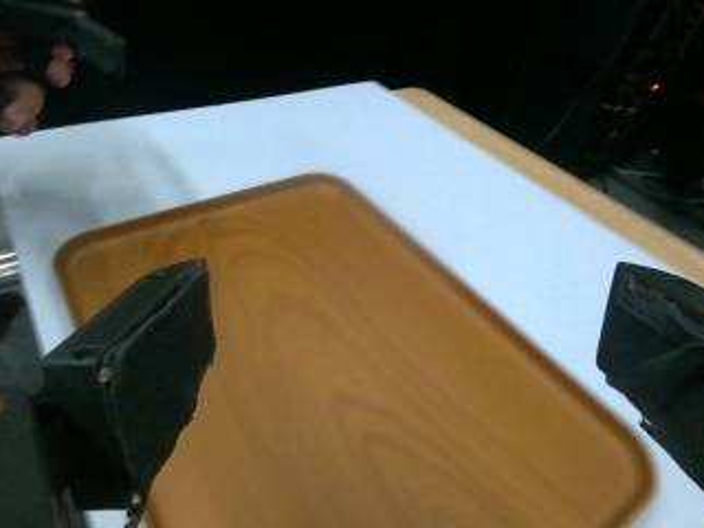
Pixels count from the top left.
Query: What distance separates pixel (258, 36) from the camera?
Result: 114.2 cm
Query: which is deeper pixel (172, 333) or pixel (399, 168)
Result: Pixel (399, 168)
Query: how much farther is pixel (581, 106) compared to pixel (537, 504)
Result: 125.0 cm
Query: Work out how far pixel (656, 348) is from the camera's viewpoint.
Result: 7.6 cm
